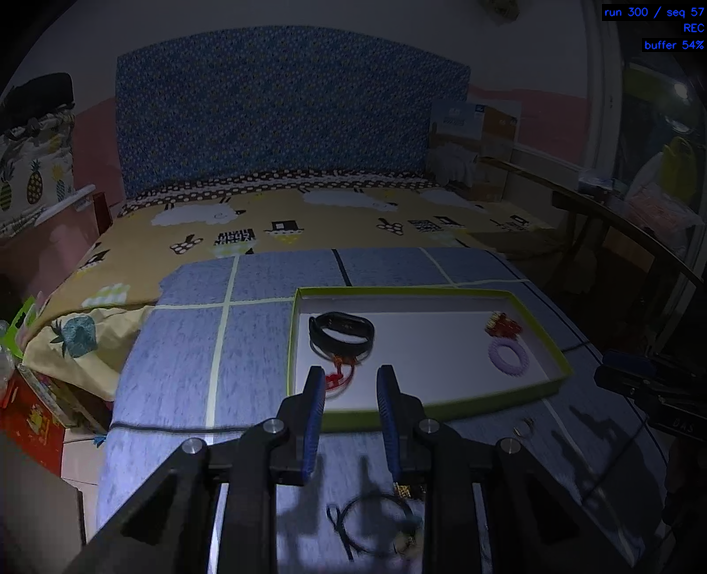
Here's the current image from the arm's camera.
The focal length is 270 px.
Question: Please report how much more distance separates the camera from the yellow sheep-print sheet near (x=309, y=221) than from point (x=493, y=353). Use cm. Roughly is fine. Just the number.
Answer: 48

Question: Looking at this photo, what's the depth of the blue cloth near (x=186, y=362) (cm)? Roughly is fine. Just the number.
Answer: 23

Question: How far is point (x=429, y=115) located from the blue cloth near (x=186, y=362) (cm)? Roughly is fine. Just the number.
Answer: 165

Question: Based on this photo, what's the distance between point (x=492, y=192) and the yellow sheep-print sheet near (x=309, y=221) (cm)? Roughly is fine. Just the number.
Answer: 105

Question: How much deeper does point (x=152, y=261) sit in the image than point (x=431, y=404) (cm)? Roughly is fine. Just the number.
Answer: 31

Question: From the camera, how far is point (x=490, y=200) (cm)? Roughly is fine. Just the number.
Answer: 123

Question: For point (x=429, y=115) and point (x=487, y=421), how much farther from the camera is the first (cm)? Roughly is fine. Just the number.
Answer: 104

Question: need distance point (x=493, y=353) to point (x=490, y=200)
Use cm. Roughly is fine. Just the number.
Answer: 129

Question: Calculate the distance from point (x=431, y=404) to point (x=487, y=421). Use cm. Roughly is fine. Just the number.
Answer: 7

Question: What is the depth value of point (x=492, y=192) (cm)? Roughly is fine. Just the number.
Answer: 121

